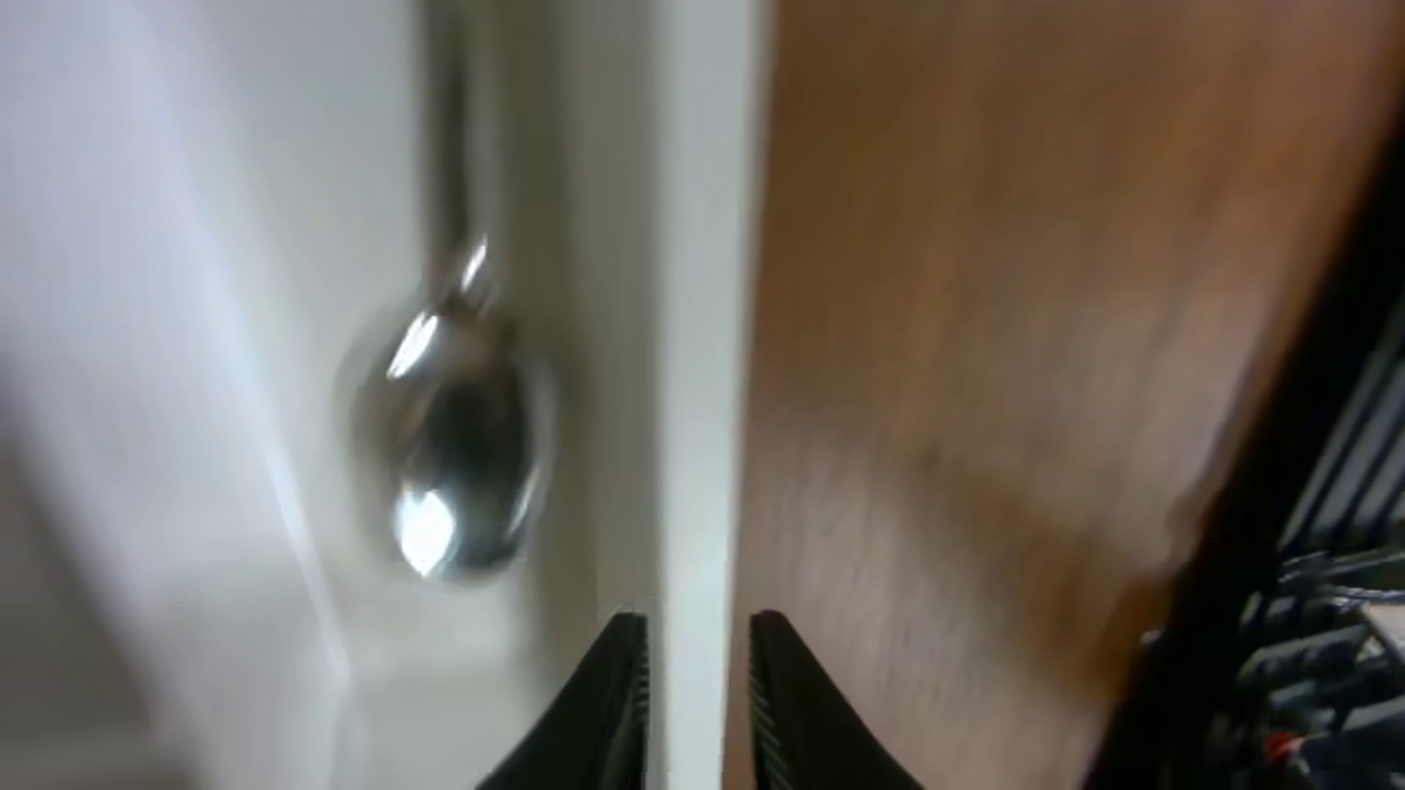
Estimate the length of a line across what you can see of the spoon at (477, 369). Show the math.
True span ≈ 3.9 cm
Edges: (373, 376), (542, 365)
Span in pixels = √((542 - 373)² + (376 - 365)²) = 169 px
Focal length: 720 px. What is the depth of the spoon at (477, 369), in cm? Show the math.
Distance = focal length · true span / span in pixels = 720 · 3.9 / 169 = 16.6 cm
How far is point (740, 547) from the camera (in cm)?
22.3
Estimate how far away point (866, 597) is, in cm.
24.9
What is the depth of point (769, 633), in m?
0.084
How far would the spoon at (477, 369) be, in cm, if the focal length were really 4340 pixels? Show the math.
Distance = focal length · true span / span in pixels = 4340 · 3.9 / 169 = 100.2 cm
